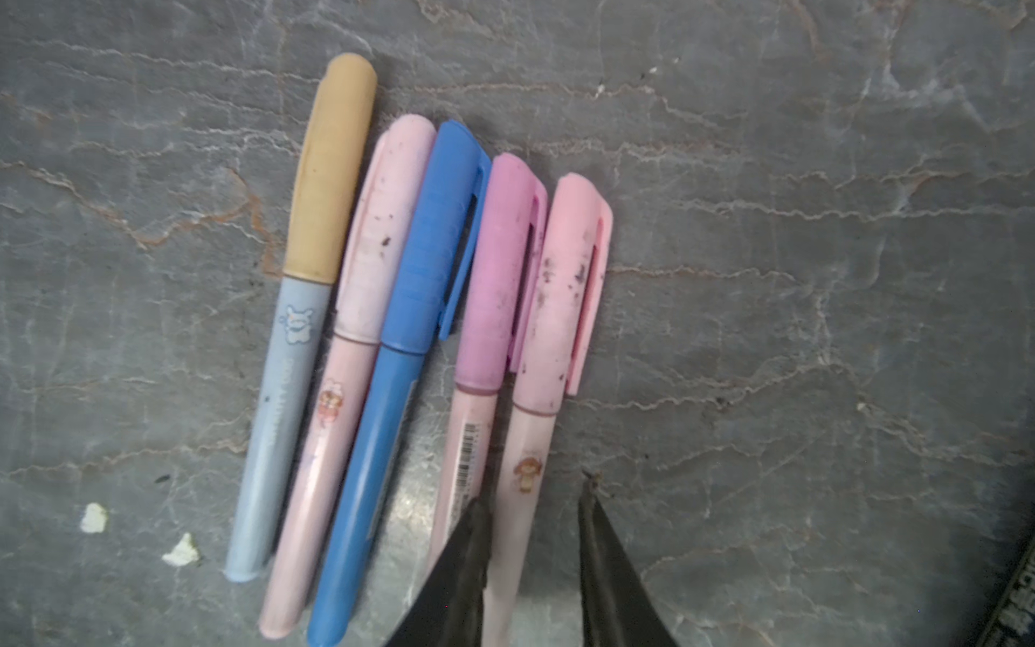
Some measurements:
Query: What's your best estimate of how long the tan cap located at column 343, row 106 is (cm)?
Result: 5.8
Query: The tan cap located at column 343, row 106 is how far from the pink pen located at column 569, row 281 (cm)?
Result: 7.6
